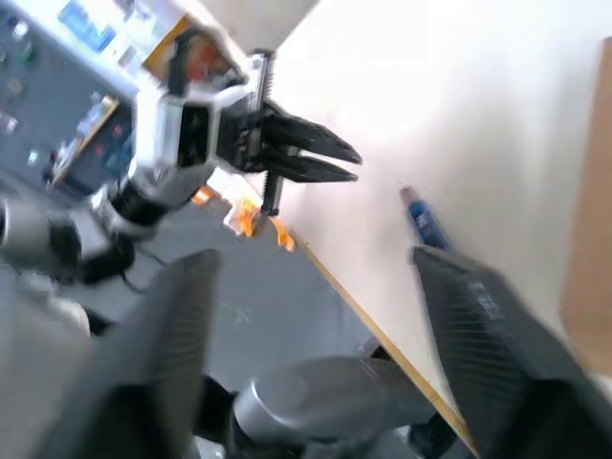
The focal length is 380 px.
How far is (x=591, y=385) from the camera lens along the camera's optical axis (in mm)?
59

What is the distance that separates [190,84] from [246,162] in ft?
0.199

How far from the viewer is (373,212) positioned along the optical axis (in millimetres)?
311

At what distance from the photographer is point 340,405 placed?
439 mm

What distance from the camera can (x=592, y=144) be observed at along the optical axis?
0.703 feet

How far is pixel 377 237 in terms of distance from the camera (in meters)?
0.295

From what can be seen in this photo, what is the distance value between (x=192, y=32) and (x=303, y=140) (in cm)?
9.1

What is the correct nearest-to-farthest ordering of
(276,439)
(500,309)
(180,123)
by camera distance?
(500,309), (180,123), (276,439)

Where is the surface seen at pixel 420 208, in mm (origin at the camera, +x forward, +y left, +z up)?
(273, -92, 10)

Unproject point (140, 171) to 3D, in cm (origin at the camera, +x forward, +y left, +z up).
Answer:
(32.8, 13.3, 4.4)

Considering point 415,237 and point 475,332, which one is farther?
point 415,237

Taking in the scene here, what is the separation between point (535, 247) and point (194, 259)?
0.199 metres

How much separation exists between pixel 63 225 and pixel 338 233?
24.9 centimetres

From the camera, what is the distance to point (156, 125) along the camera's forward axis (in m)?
0.216

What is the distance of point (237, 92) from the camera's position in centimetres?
25.0

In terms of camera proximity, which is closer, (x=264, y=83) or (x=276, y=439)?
(x=264, y=83)

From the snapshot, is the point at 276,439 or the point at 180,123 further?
the point at 276,439

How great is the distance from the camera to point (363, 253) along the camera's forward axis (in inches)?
11.68

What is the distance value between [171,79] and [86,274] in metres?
0.223

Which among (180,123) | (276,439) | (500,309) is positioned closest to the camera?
(500,309)

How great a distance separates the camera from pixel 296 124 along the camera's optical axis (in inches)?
9.75

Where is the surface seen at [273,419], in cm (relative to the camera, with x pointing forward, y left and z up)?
(39.0, 2.2, -20.6)

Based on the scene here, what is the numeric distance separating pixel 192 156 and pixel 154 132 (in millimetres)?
29
